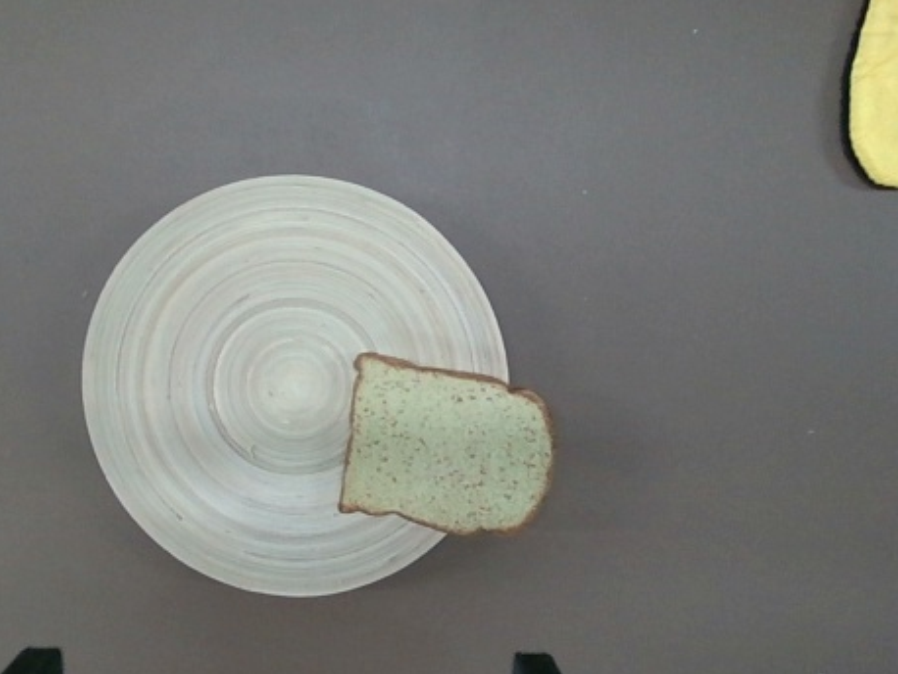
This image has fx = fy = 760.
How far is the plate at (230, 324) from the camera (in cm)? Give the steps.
Actual span ~ 30.3 cm
Opposite edges: (206, 575), (363, 189)
Span in pixels = sqrt((363 - 206)**2 + (575 - 189)**2) = 417 px
Depth = focal length * actual span / span in pixels = 760 * 30.3 / 417 = 55.2 cm
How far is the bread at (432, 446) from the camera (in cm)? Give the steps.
Actual span ~ 13.8 cm
Opposite edges: (352, 431), (550, 470)
Span in pixels = sqrt((550 - 352)**2 + (470 - 431)**2) = 202 px
Depth = focal length * actual span / span in pixels = 760 * 13.8 / 202 = 51.9 cm
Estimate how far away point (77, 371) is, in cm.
57.8
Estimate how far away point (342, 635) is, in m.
0.596
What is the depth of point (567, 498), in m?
0.572
